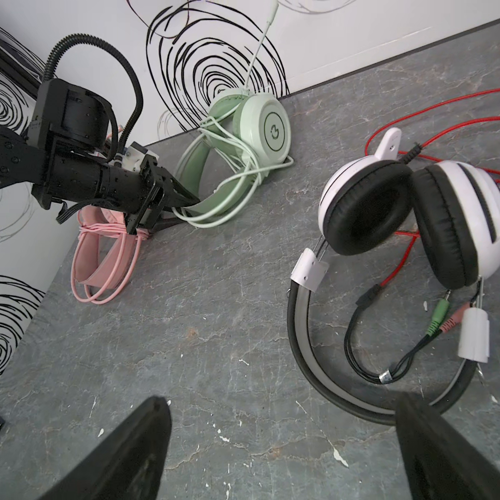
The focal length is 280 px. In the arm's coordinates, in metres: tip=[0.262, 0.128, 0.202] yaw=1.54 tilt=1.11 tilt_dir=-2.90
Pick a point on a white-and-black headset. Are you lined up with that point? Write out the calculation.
White-and-black headset: at (466, 217)
Going straight down, the gripper lands at: (378, 426)
Offset right in the image ≈ 0.095 m
Offset up in the image ≈ 0.113 m
Image right, in the arm's axes = (cos(yaw), sin(yaw)) = (cos(1.54), sin(1.54)) = (0.031, 1.000)
Image up, in the arm's axes = (-sin(yaw), cos(yaw)) = (-1.000, 0.031)
Move = offset right × image right + offset up × image up = 0.095 × (0.031, 1.000) + 0.113 × (-1.000, 0.031) = (-0.110, 0.099) m
New position = tip + move = (0.262, 0.128) + (-0.110, 0.099) = (0.152, 0.227) m
Length of the move = √((-0.110)² + 0.099²) = 0.148 m
Lined up (within 0.02 m)? 0.148 ≥ 0.02, so no
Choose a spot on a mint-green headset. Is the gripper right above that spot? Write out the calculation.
Mint-green headset: at (266, 125)
Going straight down, the gripper lands at: (378, 426)
Offset right in the image ≈ -0.082 m
Offset up in the image ≈ 0.351 m
Image right, in the arm's axes = (cos(yaw), sin(yaw)) = (cos(1.54), sin(1.54)) = (0.031, 1.000)
Image up, in the arm's axes = (-sin(yaw), cos(yaw)) = (-1.000, 0.031)
Move = offset right × image right + offset up × image up = -0.082 × (0.031, 1.000) + 0.351 × (-1.000, 0.031) = (-0.354, -0.071) m
New position = tip + move = (0.262, 0.128) + (-0.354, -0.071) = (-0.092, 0.057) m
Length of the move = √((-0.354)² + (-0.071)²) = 0.361 m
Lined up (within 0.02 m)? 0.361 ≥ 0.02, so no
